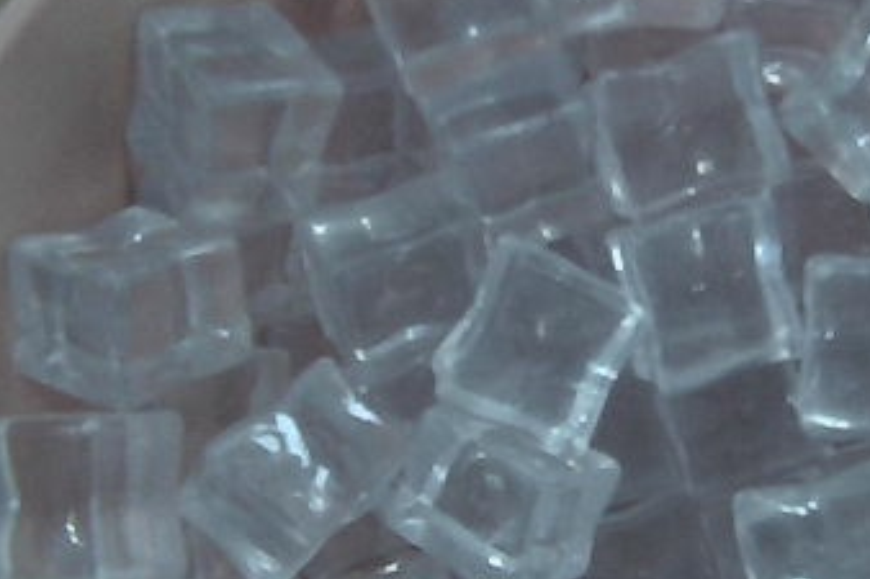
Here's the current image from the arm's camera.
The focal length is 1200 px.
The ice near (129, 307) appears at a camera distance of 157 millimeters.
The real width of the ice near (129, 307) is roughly 29 millimeters.
